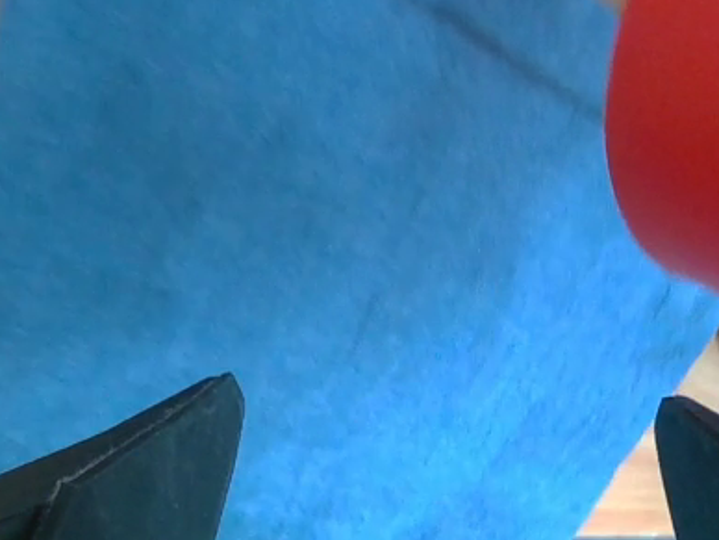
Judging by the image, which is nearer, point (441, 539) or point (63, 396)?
point (63, 396)

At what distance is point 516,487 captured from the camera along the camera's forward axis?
258 mm

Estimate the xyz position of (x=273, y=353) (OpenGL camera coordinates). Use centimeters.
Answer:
(-2.3, -2.3, -19.8)

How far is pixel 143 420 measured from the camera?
0.123 m

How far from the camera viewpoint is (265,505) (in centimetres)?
21.4

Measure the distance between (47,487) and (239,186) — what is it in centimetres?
9.4

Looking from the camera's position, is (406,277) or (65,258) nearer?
(65,258)

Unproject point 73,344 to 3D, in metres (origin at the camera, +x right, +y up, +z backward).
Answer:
(-0.066, -0.017, -0.175)

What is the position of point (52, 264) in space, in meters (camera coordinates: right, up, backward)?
(-0.066, 0.001, -0.165)

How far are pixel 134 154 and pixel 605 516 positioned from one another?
10.37 inches

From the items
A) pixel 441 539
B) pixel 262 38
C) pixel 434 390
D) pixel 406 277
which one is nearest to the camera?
pixel 262 38

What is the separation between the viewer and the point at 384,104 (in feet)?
0.581

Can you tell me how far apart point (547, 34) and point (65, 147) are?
122 mm

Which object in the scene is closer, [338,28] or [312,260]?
[338,28]

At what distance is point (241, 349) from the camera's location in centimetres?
19.4

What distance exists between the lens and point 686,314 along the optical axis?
0.814ft

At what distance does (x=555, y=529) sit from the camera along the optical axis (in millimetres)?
275

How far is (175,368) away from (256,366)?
21 millimetres

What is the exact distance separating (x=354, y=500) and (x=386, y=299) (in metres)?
0.069

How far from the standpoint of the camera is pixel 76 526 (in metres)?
0.090

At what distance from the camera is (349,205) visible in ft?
0.613

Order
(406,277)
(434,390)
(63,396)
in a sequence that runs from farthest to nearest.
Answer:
(434,390) > (406,277) > (63,396)
